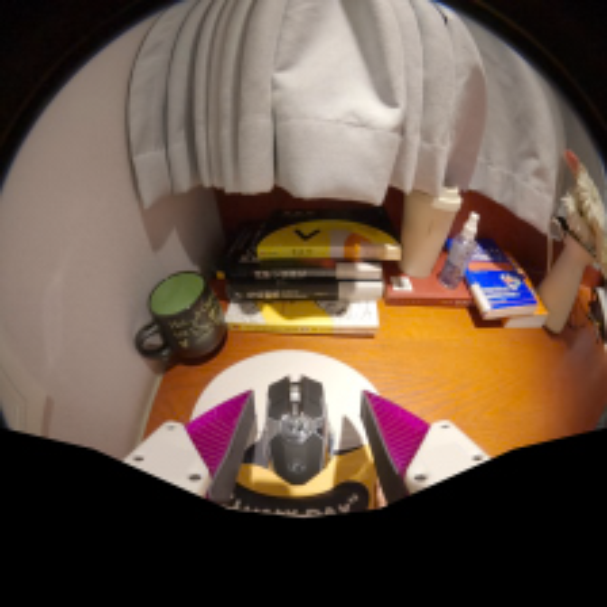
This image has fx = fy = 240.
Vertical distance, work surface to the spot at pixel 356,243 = 9.6cm
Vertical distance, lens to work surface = 26.2cm
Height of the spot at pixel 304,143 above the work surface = 24.3cm
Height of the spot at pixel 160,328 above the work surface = 7.8cm
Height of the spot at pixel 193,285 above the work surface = 9.8cm
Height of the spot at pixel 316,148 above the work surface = 23.9cm
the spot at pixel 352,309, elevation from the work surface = 2.8cm
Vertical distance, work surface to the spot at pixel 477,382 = 0.0cm
